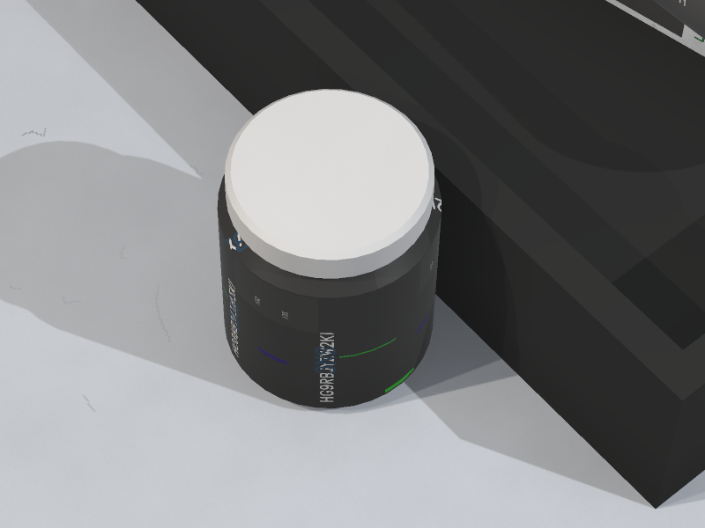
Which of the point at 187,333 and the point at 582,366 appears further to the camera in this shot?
the point at 187,333

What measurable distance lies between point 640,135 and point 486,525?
0.18 meters

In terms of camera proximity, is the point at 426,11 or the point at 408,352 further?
the point at 426,11

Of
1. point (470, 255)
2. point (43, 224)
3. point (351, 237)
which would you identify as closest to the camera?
point (351, 237)

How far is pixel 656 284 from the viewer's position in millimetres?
894

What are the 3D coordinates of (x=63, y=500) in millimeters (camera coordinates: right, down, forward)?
(-100, 82, 845)

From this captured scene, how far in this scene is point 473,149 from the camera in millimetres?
926

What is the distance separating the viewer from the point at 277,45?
2.894 feet

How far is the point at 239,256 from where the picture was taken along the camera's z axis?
2.648ft

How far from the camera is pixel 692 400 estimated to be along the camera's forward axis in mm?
791

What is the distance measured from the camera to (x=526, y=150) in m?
0.93

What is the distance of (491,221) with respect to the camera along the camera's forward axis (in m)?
0.82

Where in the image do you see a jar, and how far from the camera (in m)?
(329, 247), 0.786 m

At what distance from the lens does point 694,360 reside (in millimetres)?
792

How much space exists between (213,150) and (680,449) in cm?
22.3

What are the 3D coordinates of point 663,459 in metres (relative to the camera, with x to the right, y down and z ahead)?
(0.104, 0.066, 0.819)

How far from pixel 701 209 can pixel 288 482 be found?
0.19 m

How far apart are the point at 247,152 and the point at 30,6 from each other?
0.20 m
